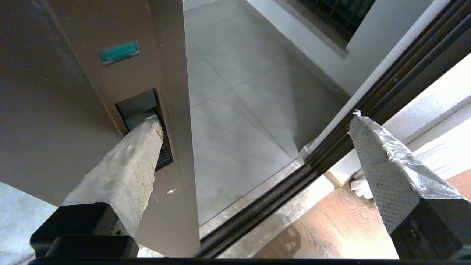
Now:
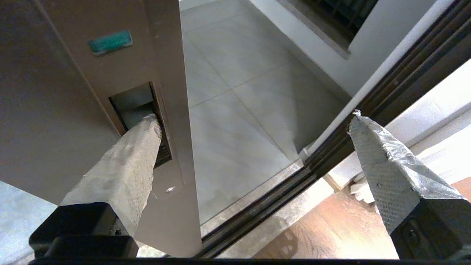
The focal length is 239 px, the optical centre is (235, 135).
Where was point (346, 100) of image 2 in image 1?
[345, 98]
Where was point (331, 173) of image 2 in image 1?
[332, 170]
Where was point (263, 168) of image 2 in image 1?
[264, 166]
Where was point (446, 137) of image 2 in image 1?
[445, 131]
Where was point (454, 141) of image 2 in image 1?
[453, 135]
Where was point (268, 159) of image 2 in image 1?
[269, 157]
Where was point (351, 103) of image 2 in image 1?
[351, 101]
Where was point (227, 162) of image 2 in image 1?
[229, 161]
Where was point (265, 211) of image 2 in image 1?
[268, 208]
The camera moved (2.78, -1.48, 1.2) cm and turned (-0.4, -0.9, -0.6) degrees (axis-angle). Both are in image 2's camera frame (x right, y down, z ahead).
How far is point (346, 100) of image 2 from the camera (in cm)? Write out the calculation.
In image 1: (345, 98)
Lens distortion: small
Without the rotation = (345, 98) rotated by (0.4, 0.9, 0.6) degrees = (350, 97)
Disparity in x = 350 - 346 = 4 px, too small to triangulate
Depth ≈ 148.6 cm
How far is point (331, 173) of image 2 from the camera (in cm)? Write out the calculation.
In image 1: (332, 170)
Lens distortion: small
Without the rotation = (332, 170) rotated by (0.4, 0.9, 0.6) degrees = (336, 170)
Disparity in x = 336 - 331 = 5 px, too small to triangulate
Depth ≈ 114.9 cm
